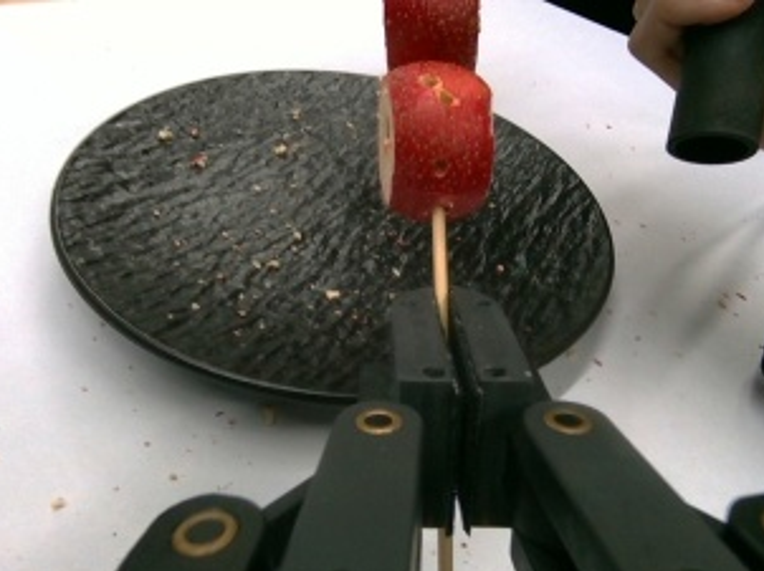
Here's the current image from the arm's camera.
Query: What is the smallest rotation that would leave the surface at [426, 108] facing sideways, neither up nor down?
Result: 52 deg
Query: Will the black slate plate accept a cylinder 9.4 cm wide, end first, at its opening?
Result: Yes
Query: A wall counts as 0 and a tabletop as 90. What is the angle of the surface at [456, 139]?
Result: 40 deg
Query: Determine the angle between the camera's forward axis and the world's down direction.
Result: 48 deg
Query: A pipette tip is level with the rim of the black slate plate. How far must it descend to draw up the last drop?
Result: 1.5 cm
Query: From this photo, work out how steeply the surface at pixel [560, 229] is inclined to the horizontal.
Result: 18 deg
